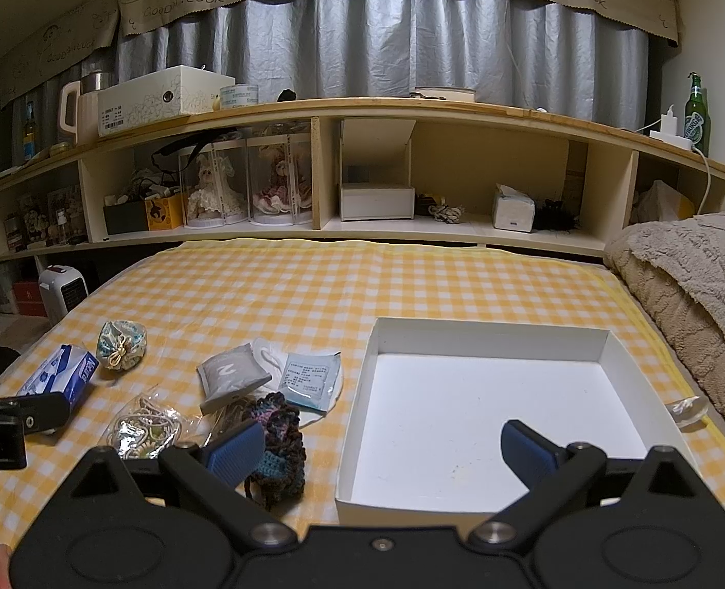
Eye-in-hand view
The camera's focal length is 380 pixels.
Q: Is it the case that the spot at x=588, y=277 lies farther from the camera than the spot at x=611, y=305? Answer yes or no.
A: yes
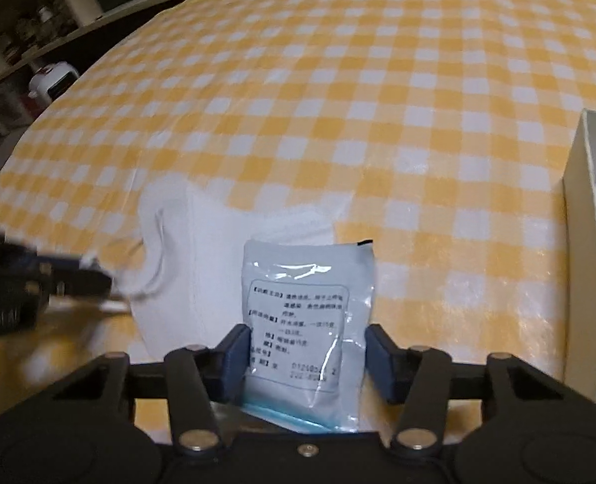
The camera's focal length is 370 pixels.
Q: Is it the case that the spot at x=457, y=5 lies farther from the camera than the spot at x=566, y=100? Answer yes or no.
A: yes
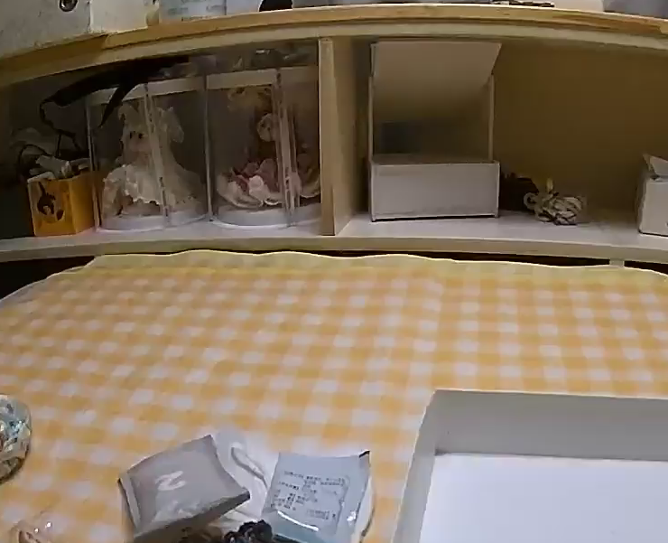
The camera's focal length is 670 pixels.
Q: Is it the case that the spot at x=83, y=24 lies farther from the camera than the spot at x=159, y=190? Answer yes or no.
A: no
